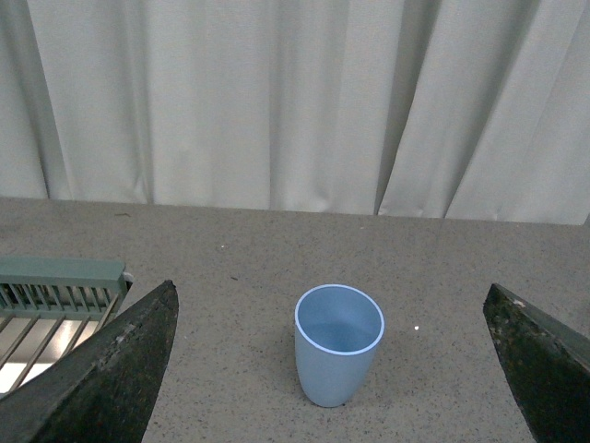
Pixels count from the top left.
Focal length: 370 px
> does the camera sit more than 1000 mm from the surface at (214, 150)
no
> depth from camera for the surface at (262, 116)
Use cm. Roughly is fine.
~56 cm
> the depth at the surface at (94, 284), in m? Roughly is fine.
~0.49 m
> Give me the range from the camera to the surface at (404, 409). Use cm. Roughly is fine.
~36 cm
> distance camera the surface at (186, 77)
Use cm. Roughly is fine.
~54 cm
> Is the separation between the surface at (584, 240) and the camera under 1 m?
yes
